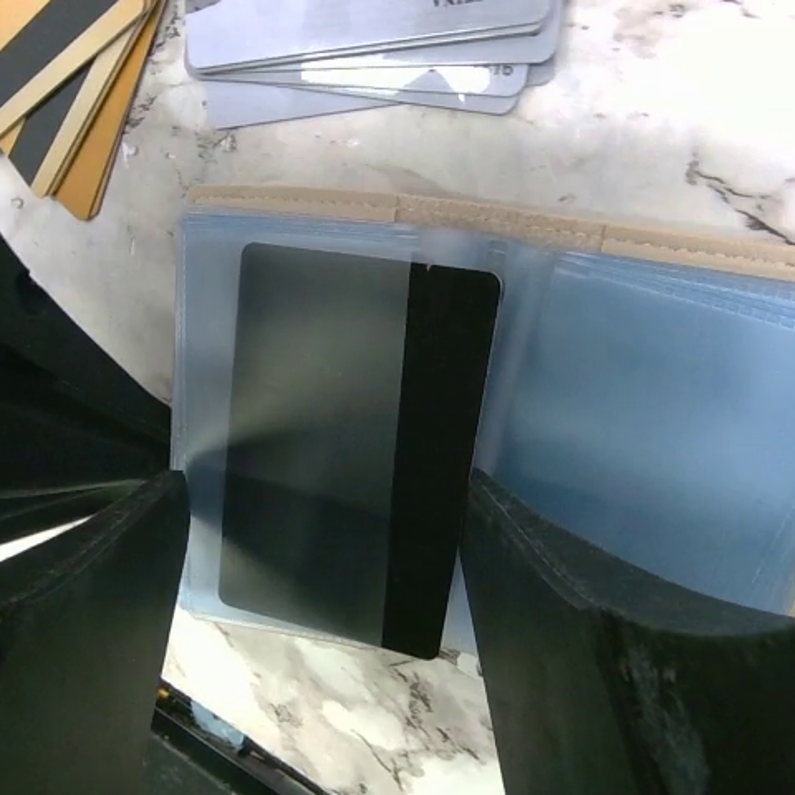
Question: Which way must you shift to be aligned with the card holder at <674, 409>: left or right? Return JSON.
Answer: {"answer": "right"}

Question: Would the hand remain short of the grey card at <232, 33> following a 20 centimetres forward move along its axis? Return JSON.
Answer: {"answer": false}

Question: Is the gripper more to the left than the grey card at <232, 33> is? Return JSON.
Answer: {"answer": false}

